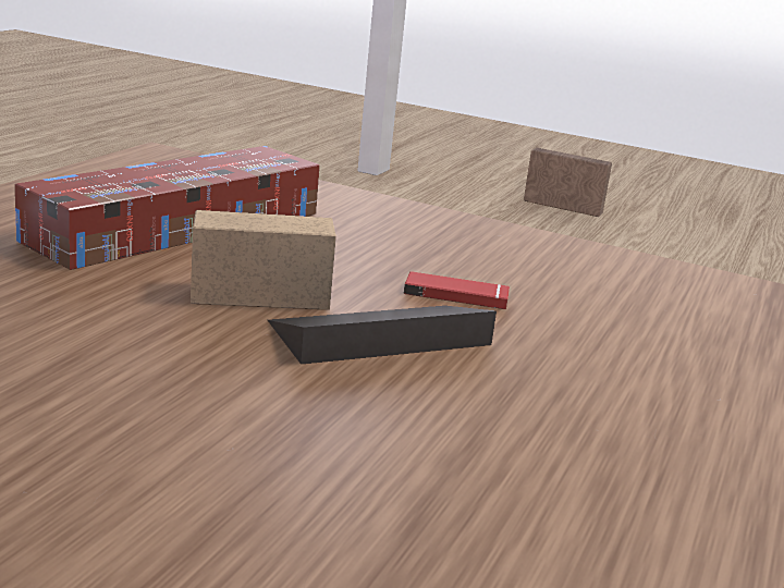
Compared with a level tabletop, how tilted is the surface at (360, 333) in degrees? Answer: 90
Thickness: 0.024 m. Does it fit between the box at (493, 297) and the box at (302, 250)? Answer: yes
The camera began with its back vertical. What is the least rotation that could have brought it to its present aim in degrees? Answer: 22
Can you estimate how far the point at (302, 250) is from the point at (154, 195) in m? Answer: 0.134
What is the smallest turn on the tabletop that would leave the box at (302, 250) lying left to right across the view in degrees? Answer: 7
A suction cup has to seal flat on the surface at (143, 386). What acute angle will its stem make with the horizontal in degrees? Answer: 90
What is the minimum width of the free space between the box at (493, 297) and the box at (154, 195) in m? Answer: 0.144
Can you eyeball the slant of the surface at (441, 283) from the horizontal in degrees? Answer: 2
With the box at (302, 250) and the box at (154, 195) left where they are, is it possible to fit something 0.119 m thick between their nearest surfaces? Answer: no
